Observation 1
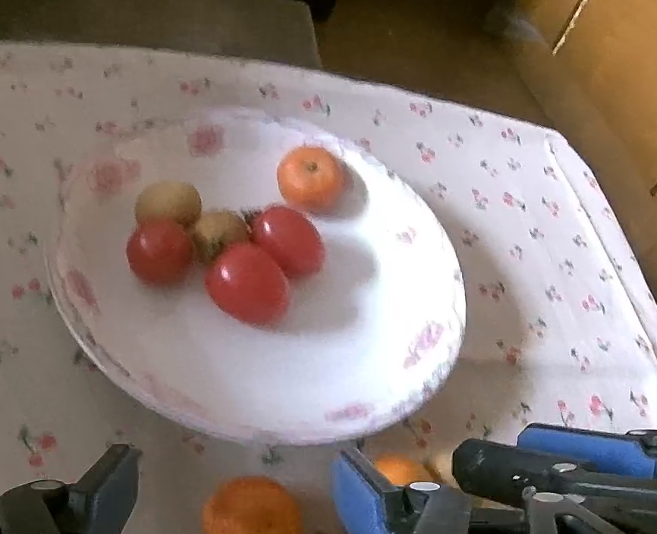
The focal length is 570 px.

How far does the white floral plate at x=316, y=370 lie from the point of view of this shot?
240 millimeters
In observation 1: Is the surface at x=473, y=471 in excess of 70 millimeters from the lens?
yep
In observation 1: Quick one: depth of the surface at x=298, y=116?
362 millimeters
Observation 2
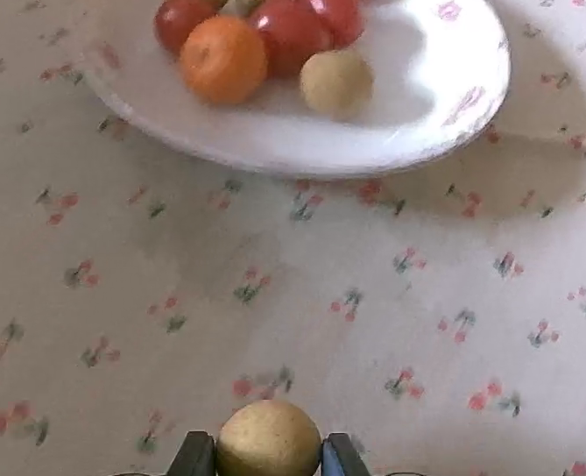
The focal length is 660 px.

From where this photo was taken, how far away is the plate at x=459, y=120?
251 millimeters
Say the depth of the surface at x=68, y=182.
242 millimeters
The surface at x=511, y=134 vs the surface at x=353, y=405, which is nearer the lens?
the surface at x=353, y=405
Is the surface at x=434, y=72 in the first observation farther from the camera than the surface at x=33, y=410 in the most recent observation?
yep
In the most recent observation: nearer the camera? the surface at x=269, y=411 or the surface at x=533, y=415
the surface at x=269, y=411
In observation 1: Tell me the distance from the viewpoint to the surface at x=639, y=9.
843 millimeters
